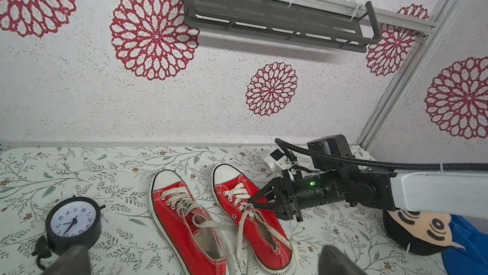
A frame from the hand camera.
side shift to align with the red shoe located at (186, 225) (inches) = 1.6 to the left
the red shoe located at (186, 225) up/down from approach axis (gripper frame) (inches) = 10.5 down
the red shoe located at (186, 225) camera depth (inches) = 17.2
